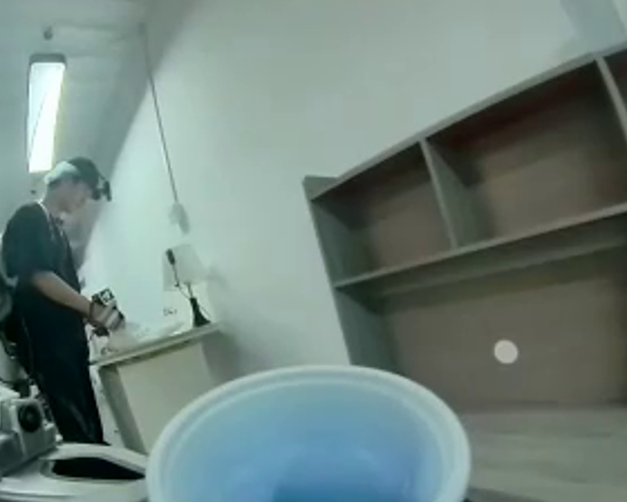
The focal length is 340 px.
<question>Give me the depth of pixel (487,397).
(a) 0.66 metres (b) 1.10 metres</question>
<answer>a</answer>
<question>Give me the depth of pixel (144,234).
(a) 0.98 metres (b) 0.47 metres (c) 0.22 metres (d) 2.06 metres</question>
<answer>d</answer>
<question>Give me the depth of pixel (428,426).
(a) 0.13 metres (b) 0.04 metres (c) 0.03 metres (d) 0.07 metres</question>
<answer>d</answer>
